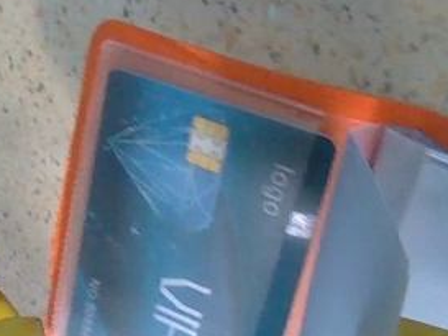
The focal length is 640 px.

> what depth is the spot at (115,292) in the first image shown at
17.3 cm
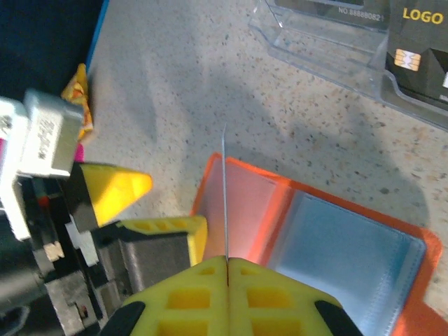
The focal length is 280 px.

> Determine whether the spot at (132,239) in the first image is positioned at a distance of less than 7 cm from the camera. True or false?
false
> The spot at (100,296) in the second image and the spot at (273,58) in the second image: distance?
19.7 cm
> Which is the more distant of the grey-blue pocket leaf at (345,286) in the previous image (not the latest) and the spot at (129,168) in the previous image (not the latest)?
the spot at (129,168) in the previous image (not the latest)
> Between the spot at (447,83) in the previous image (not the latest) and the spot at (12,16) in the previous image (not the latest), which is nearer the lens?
the spot at (447,83) in the previous image (not the latest)
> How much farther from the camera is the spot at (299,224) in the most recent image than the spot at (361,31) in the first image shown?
3.4 cm
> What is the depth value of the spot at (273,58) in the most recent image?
21.3 cm
